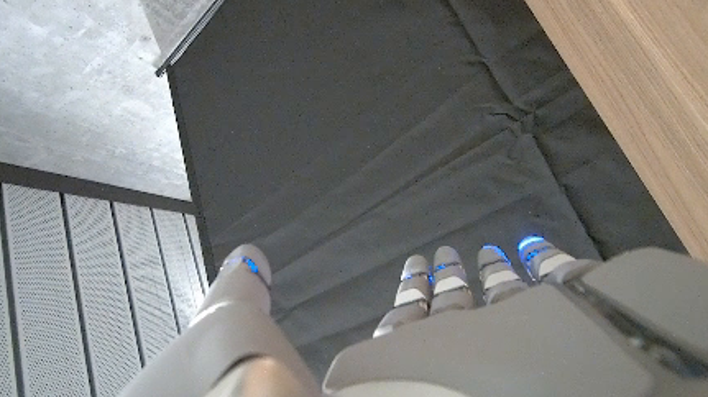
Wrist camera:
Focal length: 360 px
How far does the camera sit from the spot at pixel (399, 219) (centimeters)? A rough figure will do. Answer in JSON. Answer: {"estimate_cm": 68}
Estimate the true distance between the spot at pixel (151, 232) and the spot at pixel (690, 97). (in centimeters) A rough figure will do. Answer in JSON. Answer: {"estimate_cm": 183}
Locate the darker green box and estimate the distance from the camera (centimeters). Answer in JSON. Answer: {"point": null, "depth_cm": null}
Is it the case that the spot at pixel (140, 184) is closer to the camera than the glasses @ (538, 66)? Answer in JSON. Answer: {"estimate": null}
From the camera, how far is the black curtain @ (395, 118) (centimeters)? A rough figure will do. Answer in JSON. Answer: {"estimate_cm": 71}
